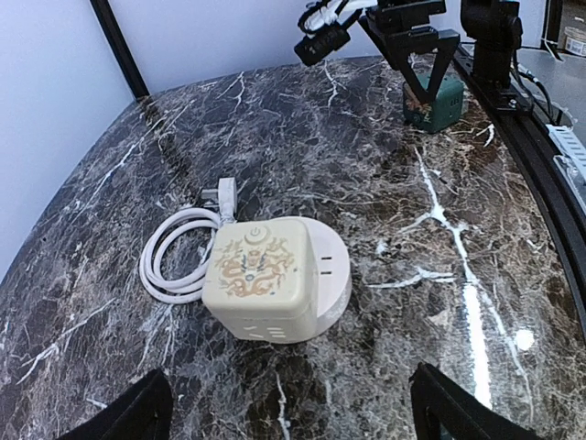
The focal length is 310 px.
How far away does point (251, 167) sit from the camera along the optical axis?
370 mm

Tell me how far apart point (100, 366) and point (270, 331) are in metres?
0.18

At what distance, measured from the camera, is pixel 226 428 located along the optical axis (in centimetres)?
18.5

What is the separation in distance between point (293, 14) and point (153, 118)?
357mm

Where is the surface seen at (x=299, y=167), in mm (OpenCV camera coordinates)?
(16, -61, 351)

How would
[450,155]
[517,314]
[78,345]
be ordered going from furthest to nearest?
[450,155], [78,345], [517,314]

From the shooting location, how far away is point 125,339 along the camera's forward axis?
24.7 centimetres

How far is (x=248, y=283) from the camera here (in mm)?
159

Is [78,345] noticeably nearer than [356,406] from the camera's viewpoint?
No

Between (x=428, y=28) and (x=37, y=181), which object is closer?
(x=428, y=28)

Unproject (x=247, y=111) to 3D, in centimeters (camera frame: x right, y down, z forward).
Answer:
(-6.0, -17.4, 47.4)

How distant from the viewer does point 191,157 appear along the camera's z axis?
0.42 metres

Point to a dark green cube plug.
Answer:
(435, 99)

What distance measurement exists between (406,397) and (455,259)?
119 mm

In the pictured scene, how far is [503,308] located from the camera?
194 millimetres

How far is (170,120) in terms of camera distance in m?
0.52

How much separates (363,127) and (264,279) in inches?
11.28

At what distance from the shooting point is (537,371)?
0.509ft

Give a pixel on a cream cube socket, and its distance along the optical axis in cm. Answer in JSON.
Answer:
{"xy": [256, 275], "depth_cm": 16.2}

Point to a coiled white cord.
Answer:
(174,261)
